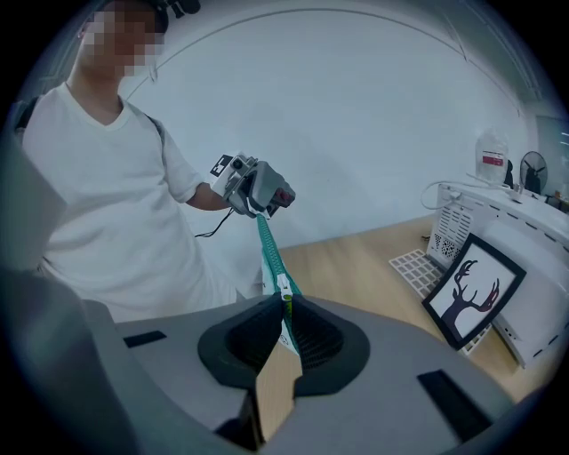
am i right that point <364, 314> is further from camera than point <396, 139>
Answer yes or no. no
From the camera, how far is point <360, 120> in cm? It's about 51.9 centimeters away.
Is point <370, 258> farther from the camera than point <290, 172>? Answer yes or no. no
What distance separates point <391, 247> from the camera in cm? Roughly 45.9 centimeters from the viewpoint.
